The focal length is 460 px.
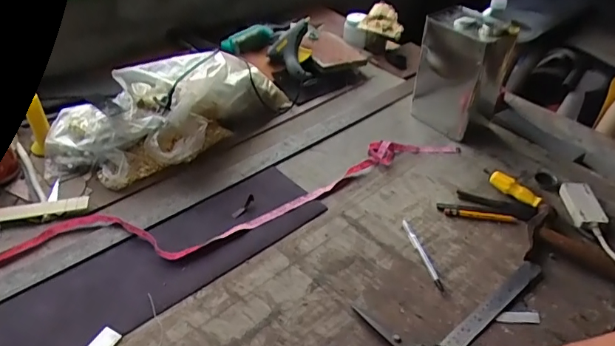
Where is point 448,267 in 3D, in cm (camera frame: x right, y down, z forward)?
(22.9, 15.3, 74.7)

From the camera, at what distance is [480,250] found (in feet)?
2.537

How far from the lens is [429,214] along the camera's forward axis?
0.834 meters

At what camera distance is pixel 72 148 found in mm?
915

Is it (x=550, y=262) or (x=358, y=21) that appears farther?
(x=358, y=21)

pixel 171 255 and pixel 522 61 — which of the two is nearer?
pixel 171 255

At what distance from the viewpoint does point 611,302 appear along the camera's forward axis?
69.5 cm

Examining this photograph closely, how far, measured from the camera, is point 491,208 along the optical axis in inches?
33.62

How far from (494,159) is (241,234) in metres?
0.561

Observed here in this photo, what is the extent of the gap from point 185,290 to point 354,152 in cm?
45.2

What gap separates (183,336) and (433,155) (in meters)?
0.612

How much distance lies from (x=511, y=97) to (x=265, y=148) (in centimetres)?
67.4

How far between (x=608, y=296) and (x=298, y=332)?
0.479 m

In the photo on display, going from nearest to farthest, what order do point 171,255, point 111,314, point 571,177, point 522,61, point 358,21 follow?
point 111,314 < point 171,255 < point 571,177 < point 358,21 < point 522,61

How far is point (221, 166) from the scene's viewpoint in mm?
940

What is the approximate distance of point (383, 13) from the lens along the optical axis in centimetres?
134.8

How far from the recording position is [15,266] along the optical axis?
2.400ft

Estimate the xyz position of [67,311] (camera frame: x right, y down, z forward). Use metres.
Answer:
(-0.353, 0.204, 0.676)

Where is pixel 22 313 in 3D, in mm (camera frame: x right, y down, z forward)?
(-419, 206, 676)

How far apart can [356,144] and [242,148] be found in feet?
0.805

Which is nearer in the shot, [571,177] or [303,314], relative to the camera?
[303,314]

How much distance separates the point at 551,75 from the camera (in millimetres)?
2061

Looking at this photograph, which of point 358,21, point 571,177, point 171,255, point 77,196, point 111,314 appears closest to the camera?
point 111,314
